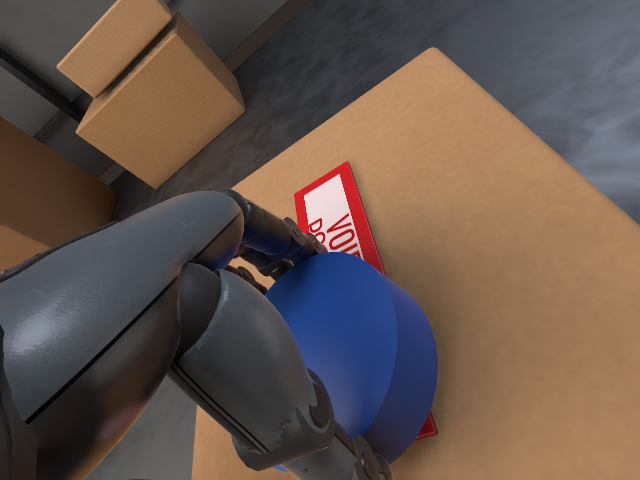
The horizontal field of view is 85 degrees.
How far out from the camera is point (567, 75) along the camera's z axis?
0.389 meters

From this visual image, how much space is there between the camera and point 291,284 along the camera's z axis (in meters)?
0.187

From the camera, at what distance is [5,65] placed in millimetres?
1045

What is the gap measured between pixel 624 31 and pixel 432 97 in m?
0.270

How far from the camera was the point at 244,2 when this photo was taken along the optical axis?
1.162 m

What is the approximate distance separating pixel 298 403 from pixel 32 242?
3.085 ft

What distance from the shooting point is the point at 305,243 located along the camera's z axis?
18.4 centimetres

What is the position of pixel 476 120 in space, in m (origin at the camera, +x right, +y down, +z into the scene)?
(0.114, -0.087, 0.254)

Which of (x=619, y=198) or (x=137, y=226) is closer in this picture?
(x=137, y=226)

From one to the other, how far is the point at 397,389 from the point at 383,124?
0.800 feet

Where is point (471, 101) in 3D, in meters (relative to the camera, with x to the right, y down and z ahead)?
(0.116, -0.106, 0.267)

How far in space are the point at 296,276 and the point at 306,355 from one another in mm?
50

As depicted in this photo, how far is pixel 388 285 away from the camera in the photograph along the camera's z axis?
15.4cm

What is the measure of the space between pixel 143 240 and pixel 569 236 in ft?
0.636

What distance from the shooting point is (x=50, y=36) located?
3.560 ft

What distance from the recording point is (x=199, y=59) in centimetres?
77.3

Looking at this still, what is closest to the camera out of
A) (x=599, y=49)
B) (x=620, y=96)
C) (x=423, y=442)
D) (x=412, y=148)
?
(x=423, y=442)

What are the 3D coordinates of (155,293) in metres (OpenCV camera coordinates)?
(-0.033, 0.011, 0.071)

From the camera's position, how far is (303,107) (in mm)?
712

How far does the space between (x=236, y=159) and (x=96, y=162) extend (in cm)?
92.9

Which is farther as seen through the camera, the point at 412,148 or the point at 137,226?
the point at 412,148

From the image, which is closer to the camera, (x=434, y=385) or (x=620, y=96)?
(x=434, y=385)

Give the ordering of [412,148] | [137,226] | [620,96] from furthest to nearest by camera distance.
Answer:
[620,96]
[412,148]
[137,226]
